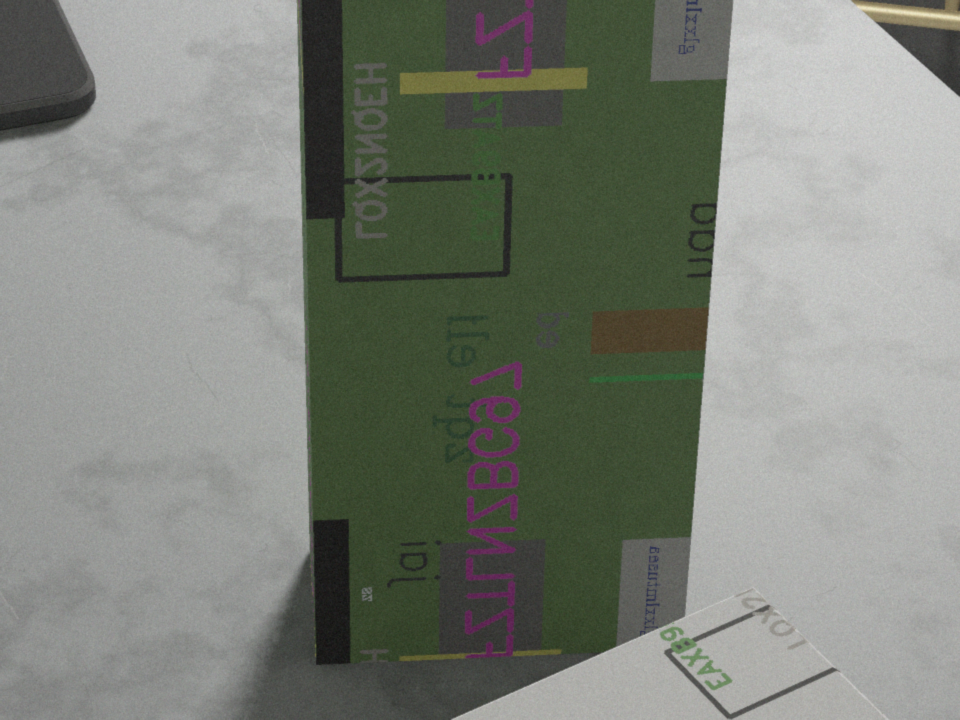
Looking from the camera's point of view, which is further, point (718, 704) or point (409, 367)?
point (409, 367)

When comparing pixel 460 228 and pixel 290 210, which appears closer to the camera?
pixel 460 228

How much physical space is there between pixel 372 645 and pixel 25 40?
26.4 cm

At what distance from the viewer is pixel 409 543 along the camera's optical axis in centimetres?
67.7

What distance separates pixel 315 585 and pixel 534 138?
125mm

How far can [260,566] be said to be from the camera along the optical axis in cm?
72.4

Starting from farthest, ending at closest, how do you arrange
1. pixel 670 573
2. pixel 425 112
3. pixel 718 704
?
1. pixel 670 573
2. pixel 425 112
3. pixel 718 704

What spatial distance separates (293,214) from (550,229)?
0.216 meters

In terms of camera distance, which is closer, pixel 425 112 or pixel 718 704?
pixel 718 704

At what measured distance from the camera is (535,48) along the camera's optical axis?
60.0 cm

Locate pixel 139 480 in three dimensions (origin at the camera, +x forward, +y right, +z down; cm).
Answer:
(74.7, -8.2, 2.9)

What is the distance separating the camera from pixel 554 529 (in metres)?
0.678

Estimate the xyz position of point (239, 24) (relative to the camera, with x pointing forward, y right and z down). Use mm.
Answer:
(906, -70, -98)

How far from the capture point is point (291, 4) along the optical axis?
0.915 metres

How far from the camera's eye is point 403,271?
2.070 ft

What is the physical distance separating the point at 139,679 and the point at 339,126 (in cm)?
15.3

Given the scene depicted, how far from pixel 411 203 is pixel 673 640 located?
0.759 ft

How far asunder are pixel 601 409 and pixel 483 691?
0.076 metres

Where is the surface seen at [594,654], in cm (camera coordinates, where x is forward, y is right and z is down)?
(70.3, 2.6, 6.6)

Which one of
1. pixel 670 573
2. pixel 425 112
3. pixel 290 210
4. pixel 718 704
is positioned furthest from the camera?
pixel 290 210

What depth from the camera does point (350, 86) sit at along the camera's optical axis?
1.976 ft

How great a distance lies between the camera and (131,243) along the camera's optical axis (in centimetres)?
82.2

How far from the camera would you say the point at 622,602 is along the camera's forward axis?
2.274ft
